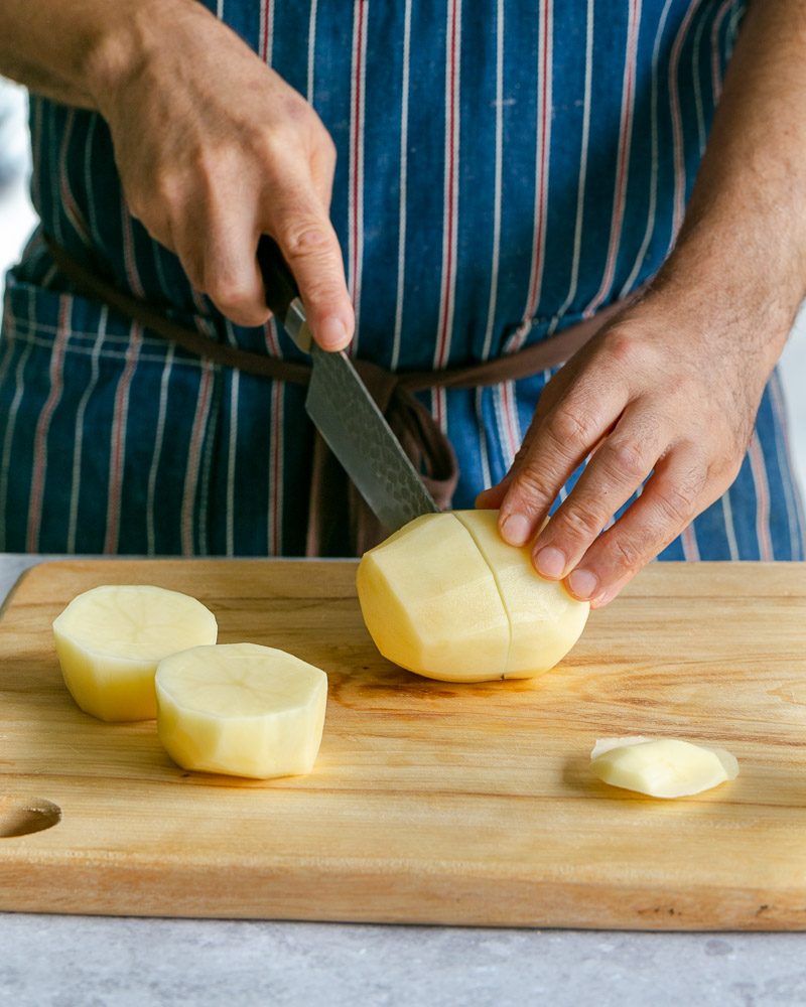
Q1. When you look at this photo, can you tell me which of the two, the potato scrap or the knife, is positioned farther away from the camera that took it?
A1. The knife sits farther back.

Q2. How far does the peeled potato at x=463, y=601 lie from the point of view of this shot? Use centimeters.
A2. 76cm or so.

Q3. Do you think the surface at x=288, y=158 or the surface at x=426, y=296 is closer to the camera?
A3. The surface at x=288, y=158 is closer.

Q4. Which is closest to the camera between the surface at x=83, y=803 and the surface at x=726, y=237?
A4. Going with the surface at x=83, y=803.

Q5. How far is the peeled potato at x=463, y=601 to the knife at x=347, y=408? Use centimeters.
A5. They're about 14cm apart.

Q6. Between the potato scrap at x=661, y=765 and the surface at x=288, y=158, how far is it? Use centimeters.
A6. Approximately 31cm.

